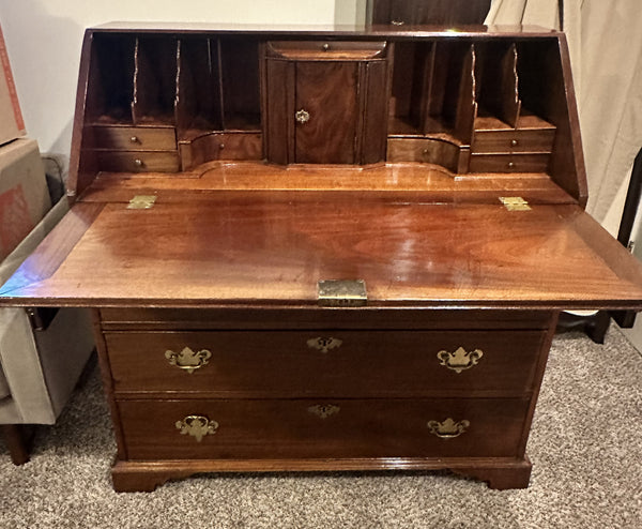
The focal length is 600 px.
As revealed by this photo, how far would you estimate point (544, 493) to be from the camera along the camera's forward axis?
155cm

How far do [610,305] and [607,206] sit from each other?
1005 millimetres

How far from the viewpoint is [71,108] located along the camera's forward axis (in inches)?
72.3

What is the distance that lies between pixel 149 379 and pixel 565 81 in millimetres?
1198

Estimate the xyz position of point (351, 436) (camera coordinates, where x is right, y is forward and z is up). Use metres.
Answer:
(0.08, 1.49, -0.43)

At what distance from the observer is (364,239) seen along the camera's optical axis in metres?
1.23

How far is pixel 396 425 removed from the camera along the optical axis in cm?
147

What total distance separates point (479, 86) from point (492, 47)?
0.10 meters

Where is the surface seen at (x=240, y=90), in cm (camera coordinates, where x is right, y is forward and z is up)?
(-21, 158, 46)

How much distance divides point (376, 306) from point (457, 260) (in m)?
0.22

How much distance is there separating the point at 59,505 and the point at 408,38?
4.66 ft

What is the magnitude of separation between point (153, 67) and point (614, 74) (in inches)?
51.5

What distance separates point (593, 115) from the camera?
5.94ft

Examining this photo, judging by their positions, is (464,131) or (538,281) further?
(464,131)

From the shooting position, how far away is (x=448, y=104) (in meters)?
1.62

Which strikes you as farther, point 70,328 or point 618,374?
point 618,374

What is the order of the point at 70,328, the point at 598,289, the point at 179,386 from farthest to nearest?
1. the point at 70,328
2. the point at 179,386
3. the point at 598,289

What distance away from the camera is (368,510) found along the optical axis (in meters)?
1.50

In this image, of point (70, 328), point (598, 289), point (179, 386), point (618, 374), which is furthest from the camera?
point (618, 374)

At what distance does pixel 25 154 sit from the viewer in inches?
62.4

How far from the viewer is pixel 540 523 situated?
147 cm

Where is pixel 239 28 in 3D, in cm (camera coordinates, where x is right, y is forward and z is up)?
(-20, 145, 57)

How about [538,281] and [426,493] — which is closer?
[538,281]
